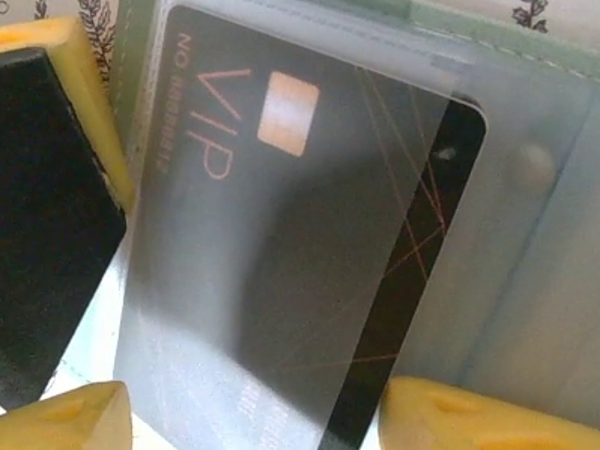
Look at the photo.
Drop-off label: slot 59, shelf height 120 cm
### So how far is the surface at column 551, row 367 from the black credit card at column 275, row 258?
The distance from the surface at column 551, row 367 to the black credit card at column 275, row 258 is 1.7 inches.

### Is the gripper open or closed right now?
The gripper looks open, with a wide gap between its fingers.

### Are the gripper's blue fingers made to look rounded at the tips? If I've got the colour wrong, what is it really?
Yellow

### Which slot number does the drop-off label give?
Slot 59

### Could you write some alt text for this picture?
A dark card with a chip sits in a clear plastic sleeve, with parts of a gripper at the edges of the view.

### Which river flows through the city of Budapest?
The Danube flows through Budapest.

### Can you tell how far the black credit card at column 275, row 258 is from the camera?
The z-distance from the camera to the black credit card at column 275, row 258 is 3.8 inches.

